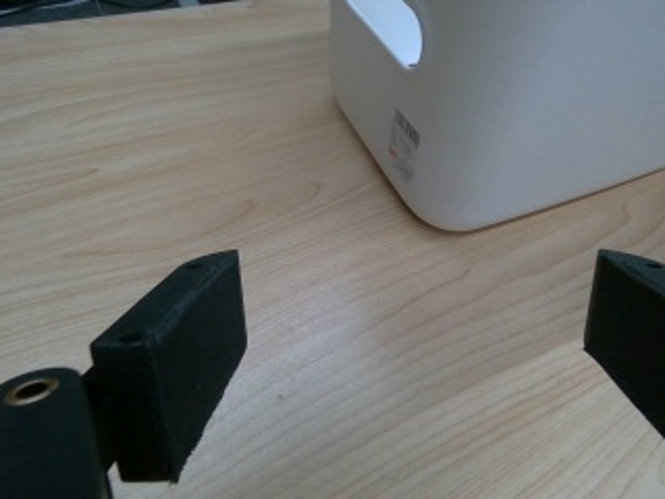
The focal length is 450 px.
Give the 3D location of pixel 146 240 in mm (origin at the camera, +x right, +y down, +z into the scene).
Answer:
(-99, -5, 251)

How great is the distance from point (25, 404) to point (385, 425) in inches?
6.36

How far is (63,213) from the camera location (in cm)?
25.9

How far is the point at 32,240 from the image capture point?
0.247 metres

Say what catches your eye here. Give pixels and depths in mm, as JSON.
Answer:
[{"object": "bin", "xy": [555, 102], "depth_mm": 186}]

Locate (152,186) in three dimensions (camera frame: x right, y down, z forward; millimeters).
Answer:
(-105, -37, 275)

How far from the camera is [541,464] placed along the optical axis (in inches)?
7.48

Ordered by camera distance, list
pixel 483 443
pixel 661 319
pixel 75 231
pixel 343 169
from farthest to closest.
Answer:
pixel 343 169, pixel 75 231, pixel 483 443, pixel 661 319

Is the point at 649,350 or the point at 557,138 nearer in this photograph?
the point at 649,350

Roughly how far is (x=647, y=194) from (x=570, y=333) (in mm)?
144

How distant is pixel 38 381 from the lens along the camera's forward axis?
6.6cm

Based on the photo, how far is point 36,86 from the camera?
1.061 feet

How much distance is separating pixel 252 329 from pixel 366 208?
0.330 ft

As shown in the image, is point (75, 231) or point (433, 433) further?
point (75, 231)

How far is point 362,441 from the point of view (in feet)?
0.636

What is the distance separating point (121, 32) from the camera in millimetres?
371

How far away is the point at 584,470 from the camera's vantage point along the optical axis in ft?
0.620

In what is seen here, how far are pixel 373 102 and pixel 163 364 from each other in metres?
0.219
